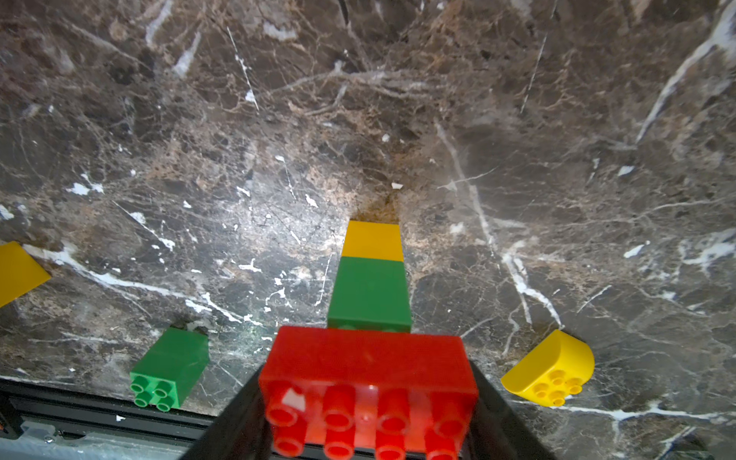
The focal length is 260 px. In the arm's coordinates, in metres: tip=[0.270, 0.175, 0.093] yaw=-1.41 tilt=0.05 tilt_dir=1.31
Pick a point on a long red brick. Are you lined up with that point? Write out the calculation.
Long red brick: at (368, 370)
Going straight down, the gripper lands at: (368, 375)
Error right in the image ≈ 0.001 m
Error up in the image ≈ 0.019 m
Image right, in the arm's axes = (cos(yaw), sin(yaw)) = (cos(-1.41), sin(-1.41)) = (0.160, -0.987)
Image up, in the arm's axes = (-sin(yaw), cos(yaw)) = (0.987, 0.160)
Move = error right * image right + error up * image up = 0.001 * (0.160, -0.987) + 0.019 * (0.987, 0.160) = (0.019, 0.002) m
Goal = tip + move = (0.270, 0.175) + (0.019, 0.002) = (0.289, 0.177) m
Distance to move = sqrt(0.019^2 + 0.002^2) = 0.019 m
Lined up (within 0.02 m)? 0.019 < 0.02, so yes
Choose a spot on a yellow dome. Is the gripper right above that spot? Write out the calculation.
Yellow dome: at (551, 372)
Going straight down, the gripper lands at: (368, 375)
Error right in the image ≈ 0.129 m
Error up in the image ≈ -0.080 m
Image right, in the arm's axes = (cos(yaw), sin(yaw)) = (cos(-1.41), sin(-1.41)) = (0.160, -0.987)
Image up, in the arm's axes = (-sin(yaw), cos(yaw)) = (0.987, 0.160)
Move = error right * image right + error up * image up = 0.129 * (0.160, -0.987) + (-0.080) * (0.987, 0.160) = (-0.058, -0.140) m
Goal = tip + move = (0.270, 0.175) + (-0.058, -0.140) = (0.212, 0.035) m
Distance to move = sqrt((-0.058)^2 + (-0.140)^2) = 0.152 m
Lined up (within 0.02 m)? 0.152 >= 0.02, so no
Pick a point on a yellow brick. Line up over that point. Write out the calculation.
Yellow brick: at (372, 240)
Going straight down, the gripper lands at: (368, 375)
Error right in the image ≈ -0.001 m
Error up in the image ≈ 0.020 m
Image right, in the arm's axes = (cos(yaw), sin(yaw)) = (cos(-1.41), sin(-1.41)) = (0.160, -0.987)
Image up, in the arm's axes = (-sin(yaw), cos(yaw)) = (0.987, 0.160)
Move = error right * image right + error up * image up = -0.001 * (0.160, -0.987) + 0.020 * (0.987, 0.160) = (0.020, 0.004) m
Goal = tip + move = (0.270, 0.175) + (0.020, 0.004) = (0.290, 0.179) m
Distance to move = sqrt(0.020^2 + 0.004^2) = 0.02040 m
Lined up to begin with (within 0.02 m)? 0.02040 >= 0.02, so no
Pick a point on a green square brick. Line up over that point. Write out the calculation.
Green square brick: at (170, 366)
Going straight down, the gripper lands at: (368, 375)
Error right in the image ≈ -0.146 m
Error up in the image ≈ -0.079 m (as if seen from straight overhead; perspective puts the point's pixel above the landing spot)
Image right, in the arm's axes = (cos(yaw), sin(yaw)) = (cos(-1.41), sin(-1.41)) = (0.160, -0.987)
Image up, in the arm's axes = (-sin(yaw), cos(yaw)) = (0.987, 0.160)
Move = error right * image right + error up * image up = -0.146 * (0.160, -0.987) + (-0.079) * (0.987, 0.160) = (-0.101, 0.131) m
Goal = tip + move = (0.270, 0.175) + (-0.101, 0.131) = (0.169, 0.306) m
Distance to move = sqrt((-0.101)^2 + 0.131^2) = 0.165 m
Lined up to begin with (within 0.02 m)? 0.165 >= 0.02, so no
